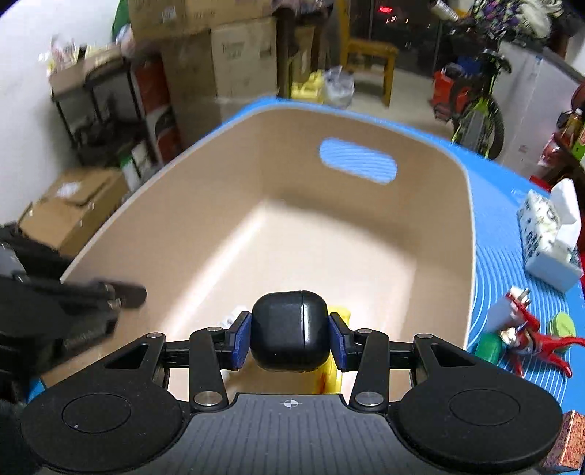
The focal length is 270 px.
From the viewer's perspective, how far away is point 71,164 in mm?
842

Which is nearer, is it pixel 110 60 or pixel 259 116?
pixel 259 116

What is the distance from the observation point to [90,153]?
78.9 centimetres

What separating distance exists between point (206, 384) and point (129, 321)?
0.156 metres

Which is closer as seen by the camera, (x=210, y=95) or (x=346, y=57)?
(x=210, y=95)

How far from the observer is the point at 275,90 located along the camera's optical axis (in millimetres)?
1043

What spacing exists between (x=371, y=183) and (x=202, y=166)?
0.539ft

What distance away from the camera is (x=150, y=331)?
0.676ft

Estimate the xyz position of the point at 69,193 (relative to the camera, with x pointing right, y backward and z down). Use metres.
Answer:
(-0.781, -0.711, -0.224)

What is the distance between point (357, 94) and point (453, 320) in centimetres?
208.1

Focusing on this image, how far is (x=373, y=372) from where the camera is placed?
0.070m

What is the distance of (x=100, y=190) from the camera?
2.372 ft

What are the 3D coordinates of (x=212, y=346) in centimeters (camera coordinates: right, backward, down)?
(-2.6, -8.5, 3.0)

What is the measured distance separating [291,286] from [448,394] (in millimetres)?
209

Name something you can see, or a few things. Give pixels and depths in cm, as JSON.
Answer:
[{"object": "black case", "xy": [289, 331], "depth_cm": 12.9}]

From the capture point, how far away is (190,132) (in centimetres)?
94.8

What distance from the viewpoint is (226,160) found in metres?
0.229
